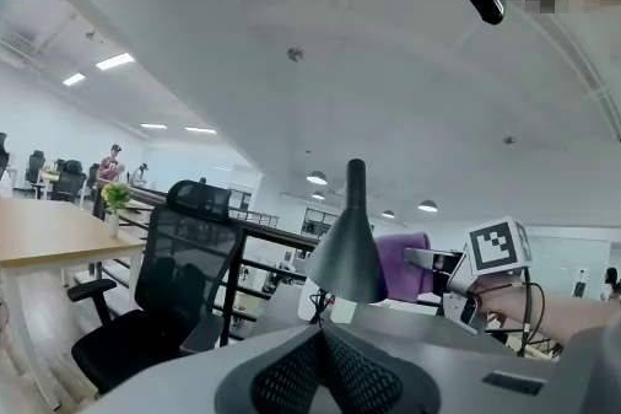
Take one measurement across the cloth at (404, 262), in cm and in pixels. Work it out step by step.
Actual size ≈ 12.3 cm
Opposite edges: (402, 233), (407, 301)
Size in the image = √((407 - 402)² + (301 - 233)²) = 68 px
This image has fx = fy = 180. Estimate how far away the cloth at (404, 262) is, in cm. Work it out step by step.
Distance = focal length · actual size / size in the image = 180 · 12.3 / 68 = 32.6 cm
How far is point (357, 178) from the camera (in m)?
0.371
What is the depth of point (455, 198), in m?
5.196
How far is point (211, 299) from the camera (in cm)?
73.9
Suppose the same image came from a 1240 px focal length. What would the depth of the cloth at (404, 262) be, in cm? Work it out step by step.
Distance = focal length · actual size / size in the image = 1240 · 12.3 / 68 = 224.3 cm
